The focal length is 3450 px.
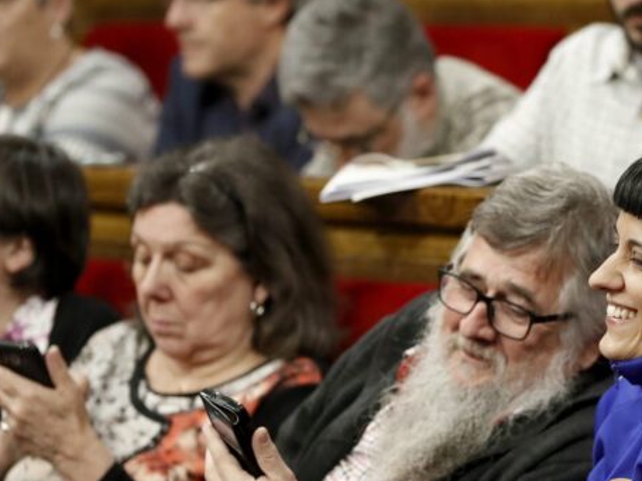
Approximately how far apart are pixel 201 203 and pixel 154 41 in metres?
3.47

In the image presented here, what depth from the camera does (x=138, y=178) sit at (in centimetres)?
550

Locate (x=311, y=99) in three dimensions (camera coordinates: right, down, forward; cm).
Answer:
(-2, -27, 668)

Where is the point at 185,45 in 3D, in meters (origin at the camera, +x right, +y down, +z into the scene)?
(-0.30, -0.44, 7.78)

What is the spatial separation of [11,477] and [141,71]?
3.42m

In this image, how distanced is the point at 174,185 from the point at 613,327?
6.00 feet

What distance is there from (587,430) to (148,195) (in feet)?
4.65

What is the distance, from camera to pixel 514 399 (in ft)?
14.3

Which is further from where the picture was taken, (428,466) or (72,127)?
(72,127)

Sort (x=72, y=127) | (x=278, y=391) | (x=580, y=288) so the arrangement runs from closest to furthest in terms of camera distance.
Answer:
(x=580, y=288)
(x=278, y=391)
(x=72, y=127)

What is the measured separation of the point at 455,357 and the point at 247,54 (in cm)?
332

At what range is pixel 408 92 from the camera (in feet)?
22.2

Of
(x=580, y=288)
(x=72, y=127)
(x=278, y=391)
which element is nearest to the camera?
(x=580, y=288)

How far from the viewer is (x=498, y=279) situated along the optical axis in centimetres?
437

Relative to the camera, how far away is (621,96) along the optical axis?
237 inches

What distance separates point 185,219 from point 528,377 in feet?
3.53

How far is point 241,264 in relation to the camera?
17.6 feet

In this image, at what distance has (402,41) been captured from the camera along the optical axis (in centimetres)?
683

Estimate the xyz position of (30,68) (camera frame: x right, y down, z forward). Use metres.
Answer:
(-0.69, -0.41, 8.25)

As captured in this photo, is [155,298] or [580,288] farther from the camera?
[155,298]

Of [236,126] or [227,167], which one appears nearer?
[227,167]

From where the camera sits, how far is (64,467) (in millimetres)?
5056

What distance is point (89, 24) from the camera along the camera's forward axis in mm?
9060
